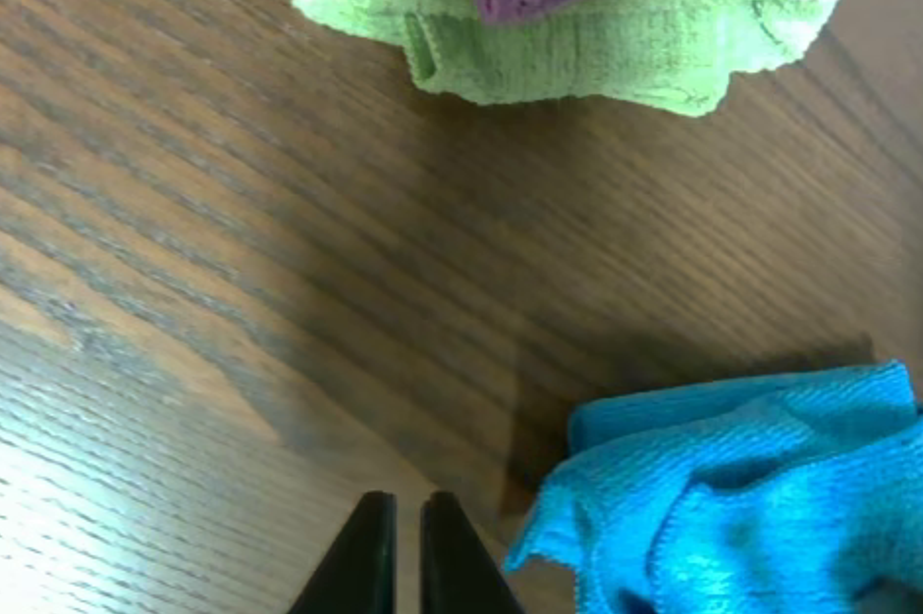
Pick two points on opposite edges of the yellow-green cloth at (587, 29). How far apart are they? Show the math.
Real size ~ 15.2 cm
Edges: (340, 29), (819, 29)
Apparent size = 819 - 340 = 479 px
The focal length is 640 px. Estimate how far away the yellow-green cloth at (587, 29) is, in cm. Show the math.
Depth = focal length * real size / apparent size = 640 * 15.2 / 479 = 20.3 cm
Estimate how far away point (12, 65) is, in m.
0.171
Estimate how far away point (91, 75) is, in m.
0.177
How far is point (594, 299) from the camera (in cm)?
21.9
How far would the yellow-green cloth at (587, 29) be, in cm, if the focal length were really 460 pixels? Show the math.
Depth = focal length * real size / apparent size = 460 * 15.2 / 479 = 14.6 cm
